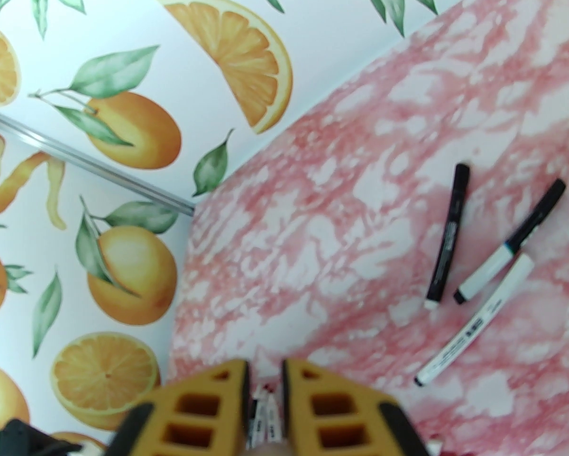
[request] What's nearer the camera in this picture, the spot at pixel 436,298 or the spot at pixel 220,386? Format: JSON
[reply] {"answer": "spot at pixel 220,386"}
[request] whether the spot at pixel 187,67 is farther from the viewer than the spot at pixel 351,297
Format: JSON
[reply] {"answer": true}
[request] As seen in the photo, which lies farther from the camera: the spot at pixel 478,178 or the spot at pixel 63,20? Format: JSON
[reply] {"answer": "spot at pixel 63,20"}
